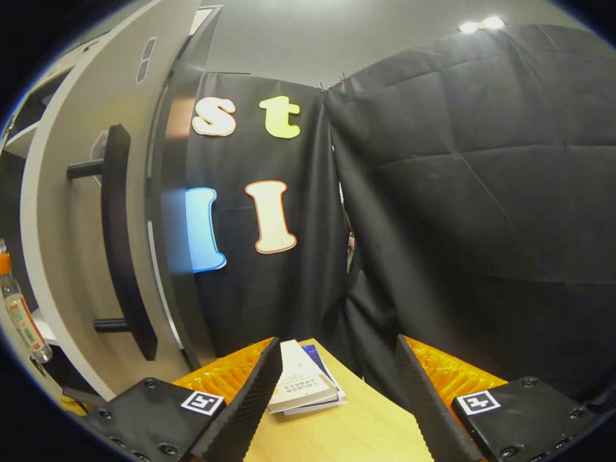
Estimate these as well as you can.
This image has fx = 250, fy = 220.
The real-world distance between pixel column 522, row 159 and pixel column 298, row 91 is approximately 1.027 meters.
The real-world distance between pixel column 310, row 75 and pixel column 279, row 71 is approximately 0.180 meters.
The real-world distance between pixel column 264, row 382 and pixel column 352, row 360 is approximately 1.099 meters.
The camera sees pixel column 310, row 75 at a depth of 1.064 meters.
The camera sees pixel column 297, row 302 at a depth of 0.948 meters.
